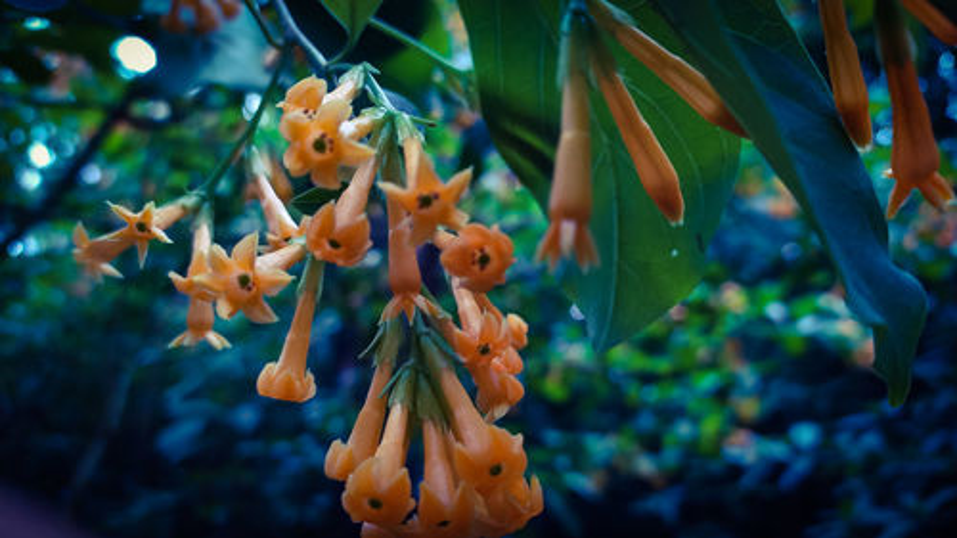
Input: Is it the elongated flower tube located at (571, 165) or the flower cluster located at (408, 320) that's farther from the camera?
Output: the flower cluster
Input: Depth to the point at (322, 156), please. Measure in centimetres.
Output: roughly 10.7 cm
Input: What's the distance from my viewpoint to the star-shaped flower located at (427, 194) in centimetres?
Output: roughly 10.2 cm
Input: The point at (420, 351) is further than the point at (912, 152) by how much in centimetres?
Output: roughly 2.3 cm
